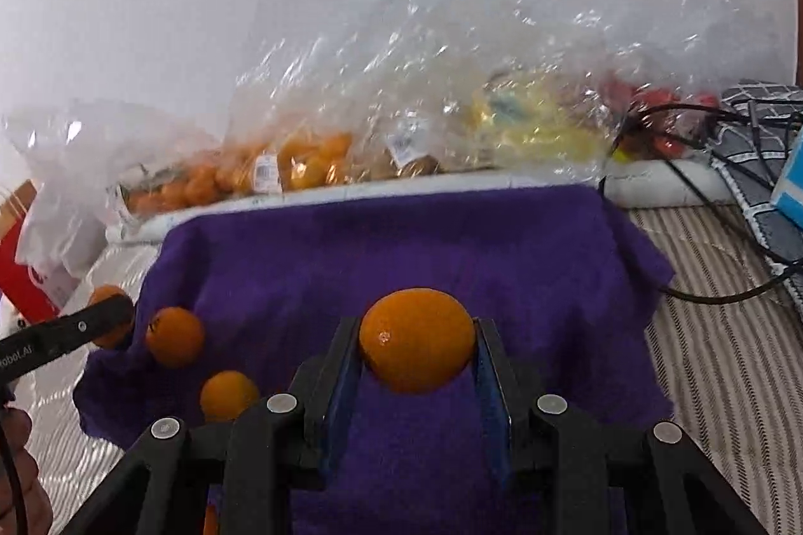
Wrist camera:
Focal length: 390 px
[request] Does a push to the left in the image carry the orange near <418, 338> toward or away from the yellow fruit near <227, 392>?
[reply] toward
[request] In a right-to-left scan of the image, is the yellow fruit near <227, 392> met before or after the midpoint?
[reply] after
